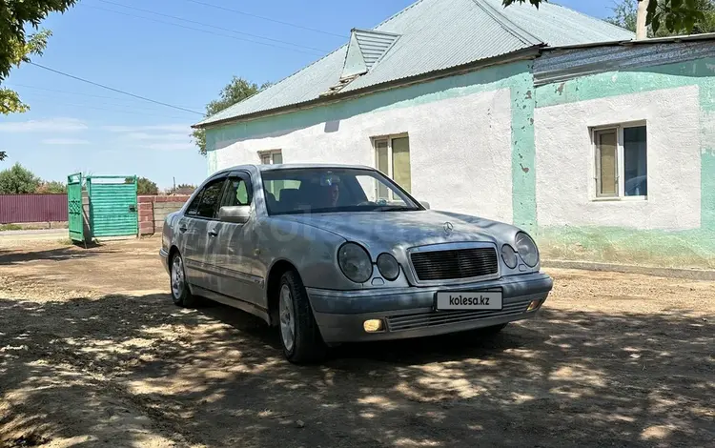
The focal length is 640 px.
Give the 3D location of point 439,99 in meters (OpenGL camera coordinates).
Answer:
(1.56, 2.38, -12.28)

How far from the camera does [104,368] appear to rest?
15.8 ft

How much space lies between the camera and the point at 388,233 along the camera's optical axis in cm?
447

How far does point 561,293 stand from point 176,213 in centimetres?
473

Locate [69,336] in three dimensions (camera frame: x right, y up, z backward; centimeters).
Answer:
(-264, -102, -587)

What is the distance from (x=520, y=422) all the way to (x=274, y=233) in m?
2.32

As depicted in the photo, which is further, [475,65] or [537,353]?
[475,65]

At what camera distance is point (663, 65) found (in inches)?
356

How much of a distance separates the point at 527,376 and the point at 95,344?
12.0ft

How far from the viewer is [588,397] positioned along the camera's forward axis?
12.4ft

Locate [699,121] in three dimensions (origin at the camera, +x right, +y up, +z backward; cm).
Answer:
(466, 140, -874)

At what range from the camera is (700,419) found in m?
3.39

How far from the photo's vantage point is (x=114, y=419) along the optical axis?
137 inches

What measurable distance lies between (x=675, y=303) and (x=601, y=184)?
136 inches

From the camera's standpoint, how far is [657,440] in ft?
10.2

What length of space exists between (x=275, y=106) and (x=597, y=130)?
9009 millimetres

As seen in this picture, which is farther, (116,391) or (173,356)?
(173,356)

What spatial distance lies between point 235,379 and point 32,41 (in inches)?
649

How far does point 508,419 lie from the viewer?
11.3ft

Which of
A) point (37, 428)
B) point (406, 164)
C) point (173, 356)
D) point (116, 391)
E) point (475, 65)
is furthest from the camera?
point (406, 164)

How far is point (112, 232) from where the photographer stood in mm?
19734

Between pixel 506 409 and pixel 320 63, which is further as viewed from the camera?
pixel 320 63

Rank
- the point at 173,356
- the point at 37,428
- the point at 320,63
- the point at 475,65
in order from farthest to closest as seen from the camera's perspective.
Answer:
the point at 320,63
the point at 475,65
the point at 173,356
the point at 37,428
